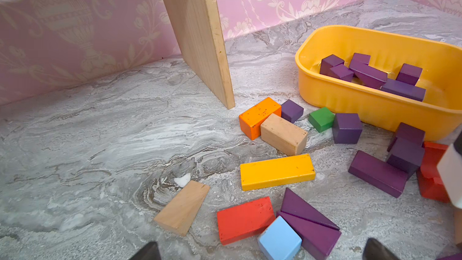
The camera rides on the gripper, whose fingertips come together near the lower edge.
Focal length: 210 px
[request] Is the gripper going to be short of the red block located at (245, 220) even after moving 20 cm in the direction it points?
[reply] Nope.
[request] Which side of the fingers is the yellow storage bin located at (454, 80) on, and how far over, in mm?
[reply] Right: 299 mm.
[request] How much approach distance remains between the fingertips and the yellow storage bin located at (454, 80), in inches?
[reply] 10.2 in.
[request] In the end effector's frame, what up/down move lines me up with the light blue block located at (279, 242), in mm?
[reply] Down: 83 mm.
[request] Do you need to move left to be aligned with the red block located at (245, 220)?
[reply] Yep.
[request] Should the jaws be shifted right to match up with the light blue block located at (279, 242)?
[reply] Yep.
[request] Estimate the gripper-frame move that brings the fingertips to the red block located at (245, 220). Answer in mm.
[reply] Left: 18 mm, then down: 89 mm, then forward: 93 mm.
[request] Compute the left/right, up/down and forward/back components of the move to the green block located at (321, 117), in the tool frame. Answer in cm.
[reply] Right: 8.7 cm, then down: 3.4 cm, then forward: 22.1 cm.
